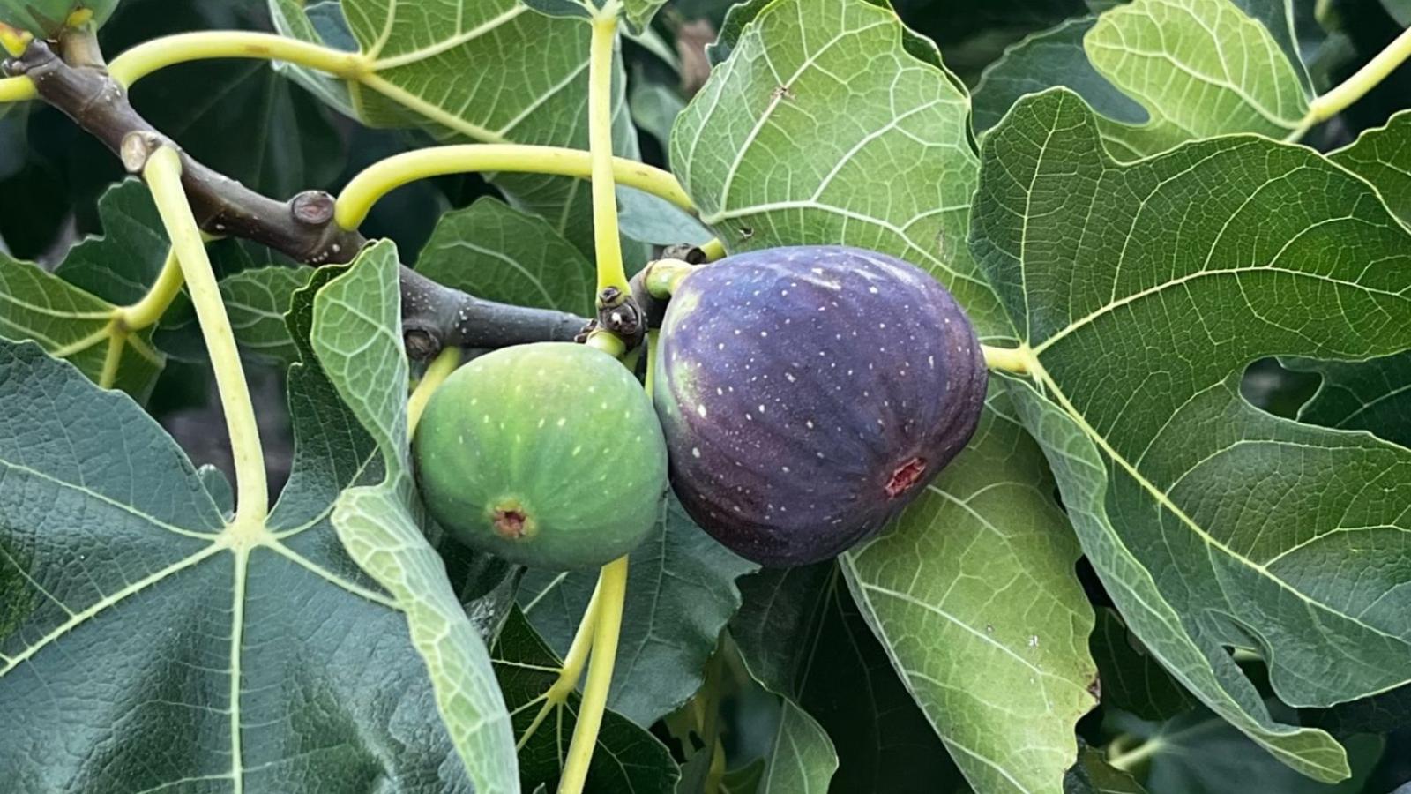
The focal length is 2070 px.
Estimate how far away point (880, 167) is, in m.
0.345
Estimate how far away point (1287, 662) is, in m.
0.338
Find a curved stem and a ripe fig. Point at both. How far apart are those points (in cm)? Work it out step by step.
Curved stem: pixel (213, 335), depth ≈ 31.9 cm
Ripe fig: pixel (810, 396), depth ≈ 30.4 cm
Offset across the image ≈ 9.2 cm
Depth offset = 31.9 − 30.4 = 1.5 cm
Straight-line distance = √(offset across the image² + depth offset²) = √(9.2² + 1.5²) = 9.3 cm
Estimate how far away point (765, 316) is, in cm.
30.8
